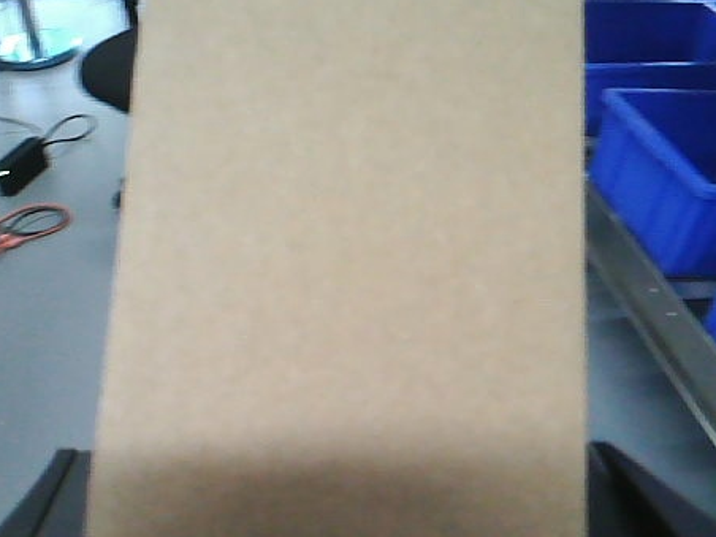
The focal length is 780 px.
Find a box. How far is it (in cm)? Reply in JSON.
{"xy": [355, 246], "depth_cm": 7.5}
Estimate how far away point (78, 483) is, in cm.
9.2
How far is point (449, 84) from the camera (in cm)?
8.7
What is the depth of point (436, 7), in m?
0.09
